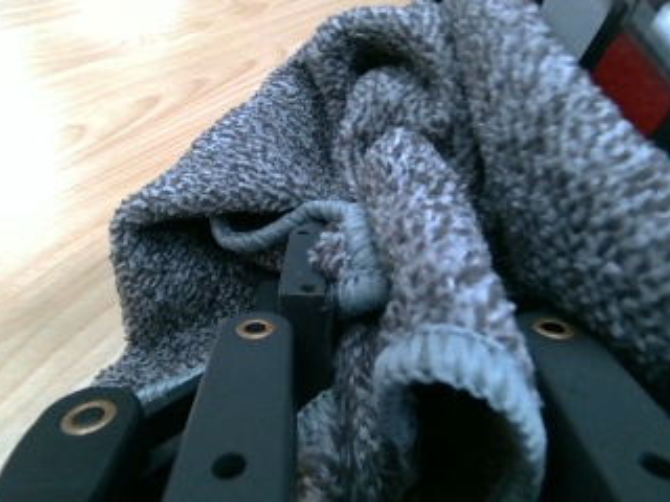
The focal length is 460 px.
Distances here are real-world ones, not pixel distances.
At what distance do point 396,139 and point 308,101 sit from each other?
44 mm

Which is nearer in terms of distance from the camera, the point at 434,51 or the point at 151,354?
the point at 434,51

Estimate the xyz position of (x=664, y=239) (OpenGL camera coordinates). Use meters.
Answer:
(0.048, 0.002, -0.066)

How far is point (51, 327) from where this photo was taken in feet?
0.56

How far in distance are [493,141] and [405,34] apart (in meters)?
0.04

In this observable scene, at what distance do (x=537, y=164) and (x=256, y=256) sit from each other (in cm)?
7.7

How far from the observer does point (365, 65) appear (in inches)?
4.78

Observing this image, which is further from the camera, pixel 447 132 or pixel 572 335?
pixel 447 132

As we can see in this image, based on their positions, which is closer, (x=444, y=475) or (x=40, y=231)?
(x=444, y=475)

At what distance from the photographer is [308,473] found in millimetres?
76

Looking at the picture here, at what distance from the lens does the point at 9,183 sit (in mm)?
210

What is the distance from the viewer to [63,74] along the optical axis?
0.886 feet

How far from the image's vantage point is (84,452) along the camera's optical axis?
0.06 m

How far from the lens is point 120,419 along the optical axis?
6.0 centimetres

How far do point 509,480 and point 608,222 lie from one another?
0.135ft

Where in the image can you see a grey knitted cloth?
(474, 210)

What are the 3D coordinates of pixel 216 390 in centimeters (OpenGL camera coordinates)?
(-1.7, -1.9, -6.3)

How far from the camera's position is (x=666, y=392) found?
0.07m
